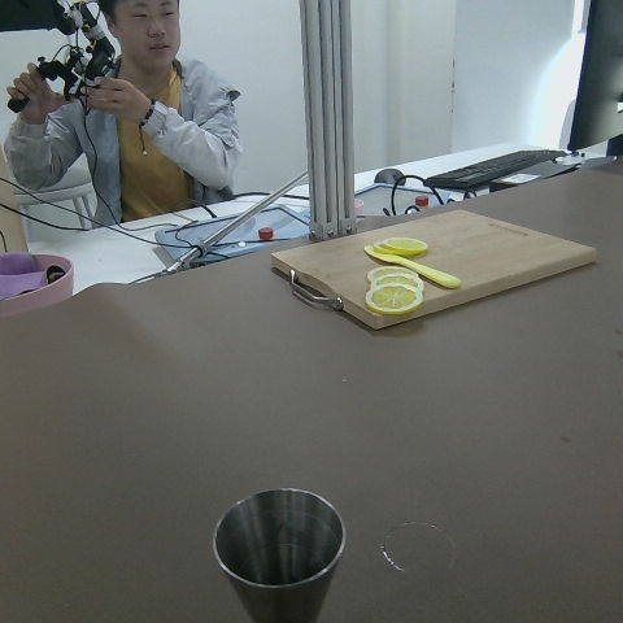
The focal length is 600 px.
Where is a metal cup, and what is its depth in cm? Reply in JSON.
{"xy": [278, 541], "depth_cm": 23.3}
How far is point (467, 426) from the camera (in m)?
0.456
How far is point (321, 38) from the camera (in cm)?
76.5
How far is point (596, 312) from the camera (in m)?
0.611
